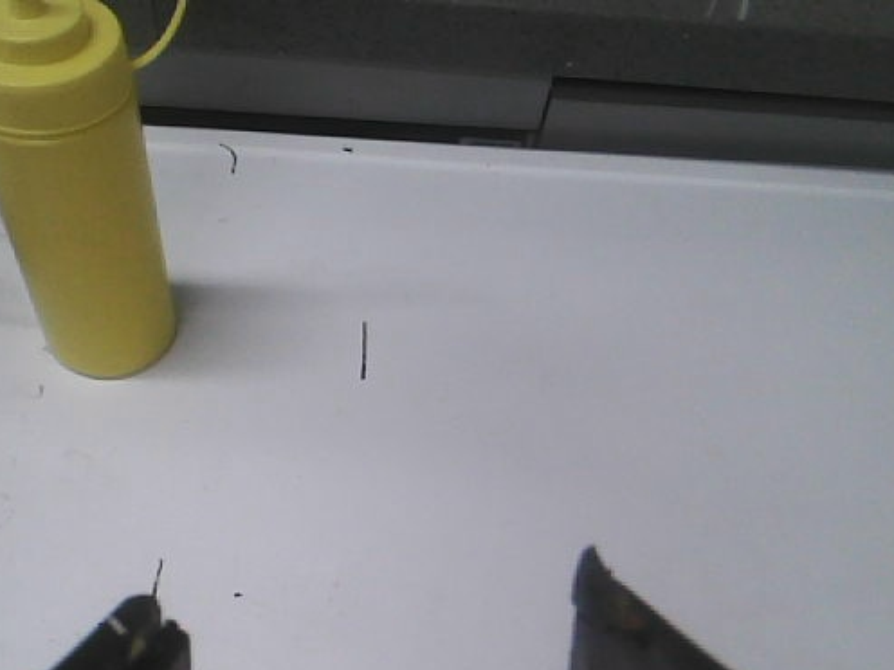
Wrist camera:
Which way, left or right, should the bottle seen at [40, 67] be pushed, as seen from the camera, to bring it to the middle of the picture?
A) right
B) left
A

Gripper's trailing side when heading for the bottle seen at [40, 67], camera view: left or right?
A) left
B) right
B

